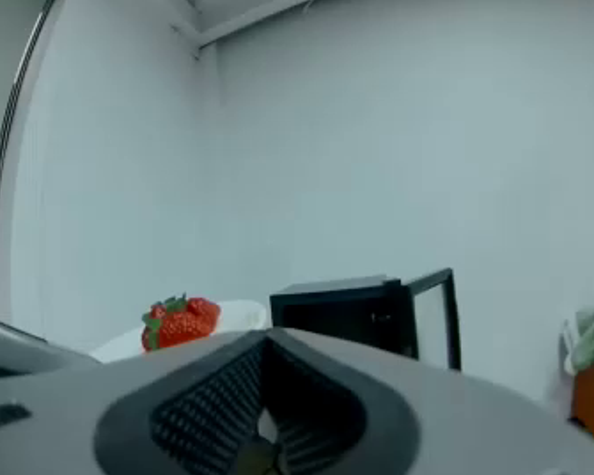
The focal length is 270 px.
the surface at [474, 318] distance from lens: 116cm
the surface at [445, 52] observed depth: 117cm
the surface at [447, 85]/the surface at [297, 6] farther from lens: the surface at [297, 6]
distance camera to the surface at [383, 270]: 129cm
